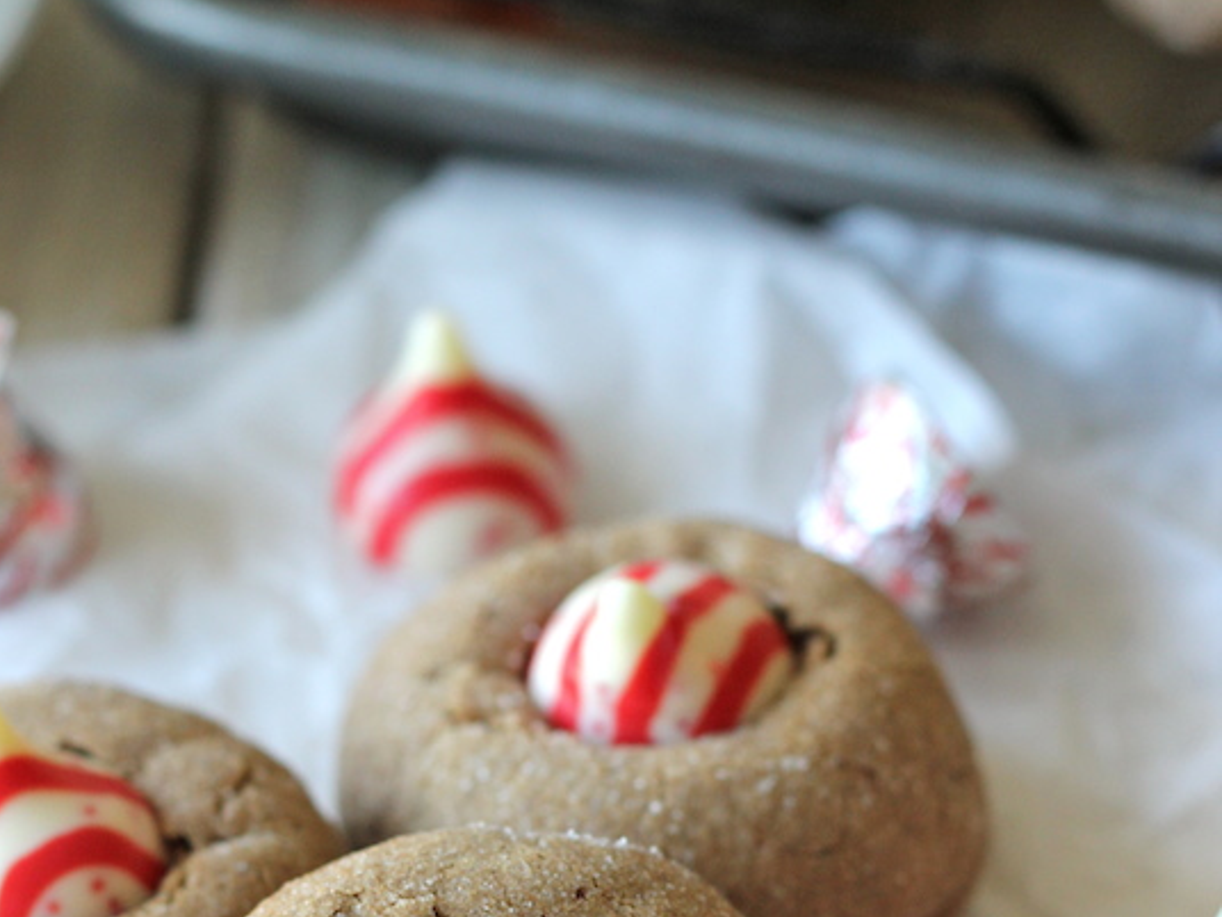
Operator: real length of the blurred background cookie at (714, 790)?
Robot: About 5.3 centimetres
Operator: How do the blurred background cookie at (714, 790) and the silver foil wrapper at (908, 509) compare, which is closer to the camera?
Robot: The blurred background cookie
